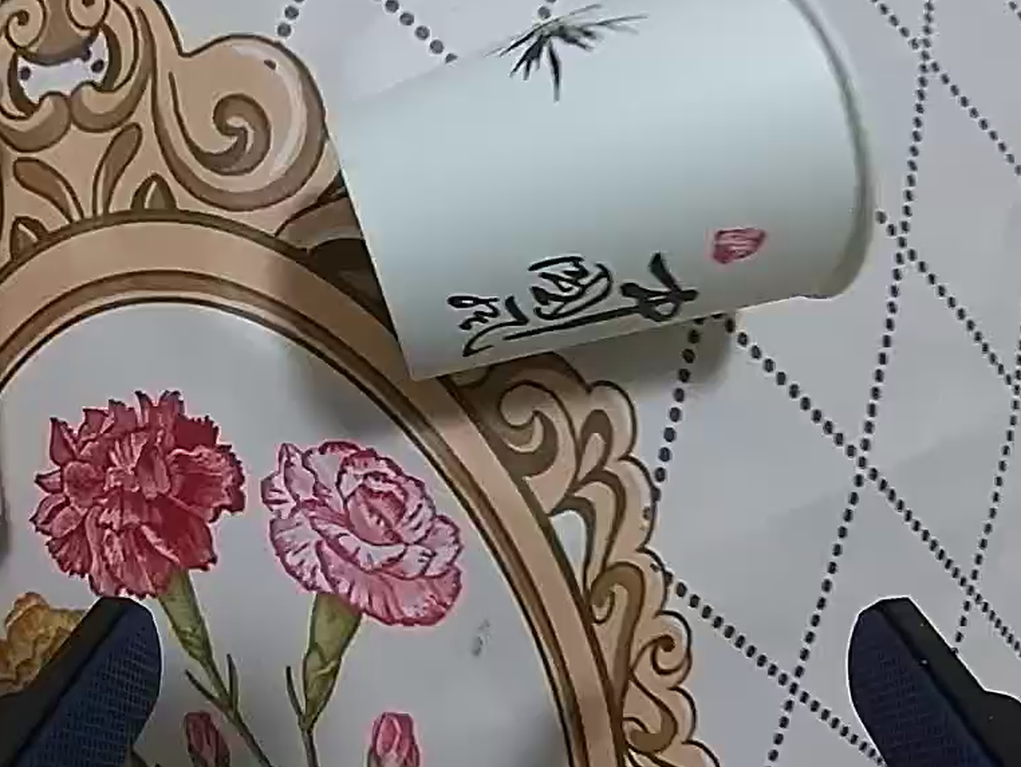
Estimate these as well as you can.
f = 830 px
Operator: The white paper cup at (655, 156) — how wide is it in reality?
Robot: around 0.06 m
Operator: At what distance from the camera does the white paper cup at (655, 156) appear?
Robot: around 0.13 m
